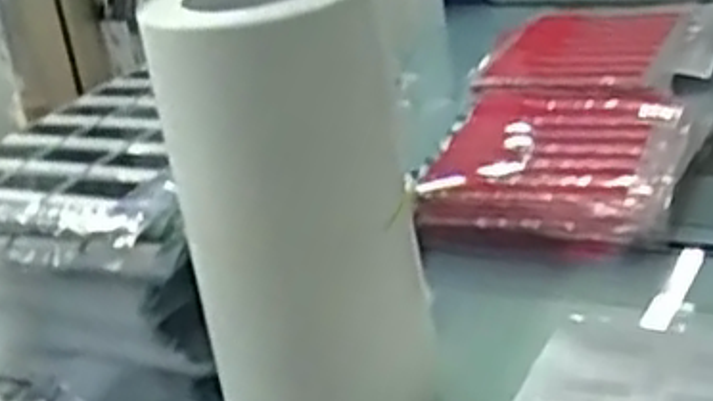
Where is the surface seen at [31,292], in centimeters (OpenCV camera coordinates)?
(-21.4, 6.1, 76.7)

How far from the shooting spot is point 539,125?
43.86 inches

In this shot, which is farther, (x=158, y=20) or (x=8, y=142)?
(x=8, y=142)

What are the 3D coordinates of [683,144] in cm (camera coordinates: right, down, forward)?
(29.7, -5.1, 109.4)

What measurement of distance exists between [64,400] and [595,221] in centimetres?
43.1

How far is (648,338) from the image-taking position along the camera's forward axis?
71.3cm

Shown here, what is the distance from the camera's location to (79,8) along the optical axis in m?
1.10

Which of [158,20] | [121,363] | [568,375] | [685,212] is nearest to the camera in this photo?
[158,20]

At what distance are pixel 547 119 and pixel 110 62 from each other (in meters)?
0.42

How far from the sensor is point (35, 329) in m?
0.80

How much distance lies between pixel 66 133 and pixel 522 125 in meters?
0.45

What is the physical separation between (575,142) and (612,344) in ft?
1.21

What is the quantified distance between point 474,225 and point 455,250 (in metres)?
0.03

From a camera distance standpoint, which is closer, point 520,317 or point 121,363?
point 121,363

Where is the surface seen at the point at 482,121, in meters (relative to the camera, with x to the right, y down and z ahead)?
(0.119, -0.075, 1.130)

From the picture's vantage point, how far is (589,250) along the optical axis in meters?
0.91

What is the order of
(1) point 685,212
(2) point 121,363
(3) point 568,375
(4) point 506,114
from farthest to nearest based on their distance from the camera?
(4) point 506,114 → (1) point 685,212 → (2) point 121,363 → (3) point 568,375

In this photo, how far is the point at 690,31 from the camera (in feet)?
5.16

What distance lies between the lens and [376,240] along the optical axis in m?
0.69

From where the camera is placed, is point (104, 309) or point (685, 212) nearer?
point (104, 309)

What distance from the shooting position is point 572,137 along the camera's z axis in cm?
106.8

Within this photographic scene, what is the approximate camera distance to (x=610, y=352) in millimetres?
709

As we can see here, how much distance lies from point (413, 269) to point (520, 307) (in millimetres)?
175
